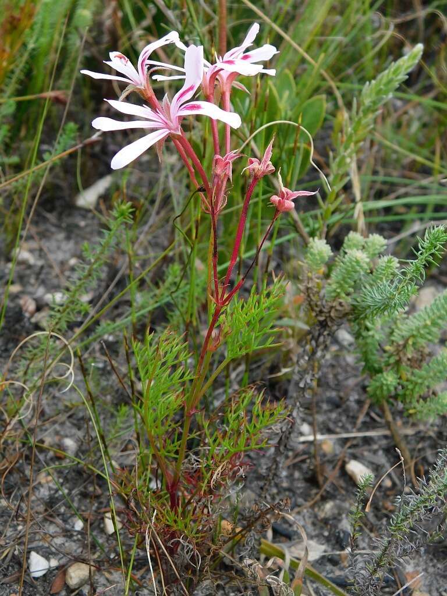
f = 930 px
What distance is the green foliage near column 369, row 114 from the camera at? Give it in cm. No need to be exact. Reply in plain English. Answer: In camera coordinates, the green foliage near column 369, row 114 has a depth of 59 cm.
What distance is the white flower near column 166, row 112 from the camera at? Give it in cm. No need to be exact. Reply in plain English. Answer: In camera coordinates, the white flower near column 166, row 112 has a depth of 43 cm.
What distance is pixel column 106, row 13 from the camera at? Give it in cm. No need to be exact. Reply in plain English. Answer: In camera coordinates, pixel column 106, row 13 has a depth of 84 cm.
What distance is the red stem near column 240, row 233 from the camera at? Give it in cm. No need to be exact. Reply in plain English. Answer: In camera coordinates, the red stem near column 240, row 233 has a depth of 44 cm.
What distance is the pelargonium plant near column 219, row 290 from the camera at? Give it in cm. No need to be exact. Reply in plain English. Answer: In camera coordinates, the pelargonium plant near column 219, row 290 has a depth of 48 cm.
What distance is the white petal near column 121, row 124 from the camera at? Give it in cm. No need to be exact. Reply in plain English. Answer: In camera coordinates, the white petal near column 121, row 124 has a depth of 42 cm.
